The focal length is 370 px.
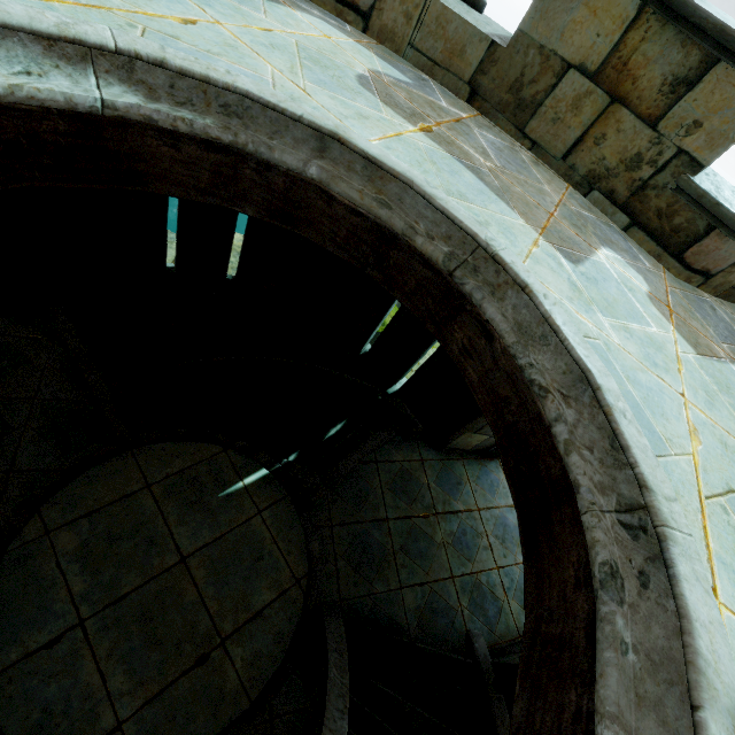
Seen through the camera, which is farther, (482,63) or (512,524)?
(512,524)

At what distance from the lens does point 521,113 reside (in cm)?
385

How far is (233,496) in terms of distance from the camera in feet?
16.4

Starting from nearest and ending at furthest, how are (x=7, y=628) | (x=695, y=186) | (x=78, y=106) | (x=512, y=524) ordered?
(x=78, y=106) → (x=695, y=186) → (x=7, y=628) → (x=512, y=524)

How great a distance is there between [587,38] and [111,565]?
713cm

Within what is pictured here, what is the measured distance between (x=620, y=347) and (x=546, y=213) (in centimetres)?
143

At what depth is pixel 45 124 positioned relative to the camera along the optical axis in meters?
1.63

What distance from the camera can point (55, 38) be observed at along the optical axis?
148cm

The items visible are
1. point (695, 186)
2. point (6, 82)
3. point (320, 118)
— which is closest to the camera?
point (6, 82)

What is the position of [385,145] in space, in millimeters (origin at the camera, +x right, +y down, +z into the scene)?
(116, -1442, 2385)

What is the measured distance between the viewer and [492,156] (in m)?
3.28

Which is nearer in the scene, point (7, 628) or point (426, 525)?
point (7, 628)

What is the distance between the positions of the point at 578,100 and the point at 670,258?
180 cm

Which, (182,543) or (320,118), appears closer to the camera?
(320,118)

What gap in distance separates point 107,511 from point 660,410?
542 cm

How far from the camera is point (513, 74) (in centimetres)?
371

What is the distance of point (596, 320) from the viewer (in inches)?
89.0

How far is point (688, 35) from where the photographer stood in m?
3.01

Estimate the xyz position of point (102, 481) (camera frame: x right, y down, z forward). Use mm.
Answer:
(-3227, 1393, 4480)

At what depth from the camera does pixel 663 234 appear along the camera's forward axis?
11.8ft

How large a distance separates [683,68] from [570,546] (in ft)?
13.3

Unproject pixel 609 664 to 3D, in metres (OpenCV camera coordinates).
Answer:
(0.77, 0.95, 1.17)

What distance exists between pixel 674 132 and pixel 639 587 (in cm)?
392
